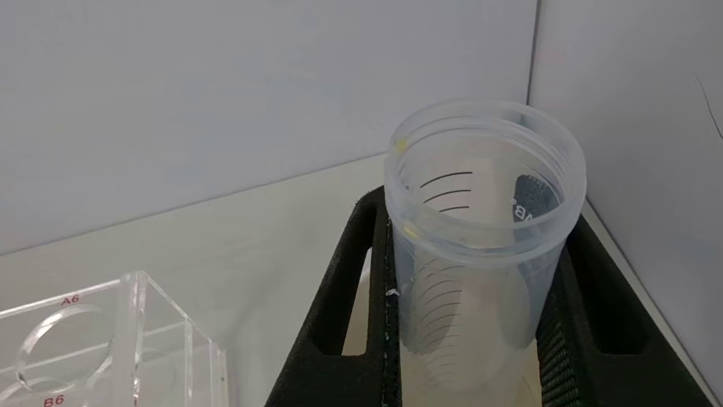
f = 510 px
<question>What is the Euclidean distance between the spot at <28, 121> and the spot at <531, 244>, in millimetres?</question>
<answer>248</answer>
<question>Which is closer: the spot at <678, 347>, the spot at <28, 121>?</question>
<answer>spot at <678, 347></answer>
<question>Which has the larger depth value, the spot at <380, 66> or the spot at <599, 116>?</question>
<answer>spot at <380, 66></answer>
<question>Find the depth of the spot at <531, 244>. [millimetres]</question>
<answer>82</answer>
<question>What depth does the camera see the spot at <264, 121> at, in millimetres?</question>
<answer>274</answer>
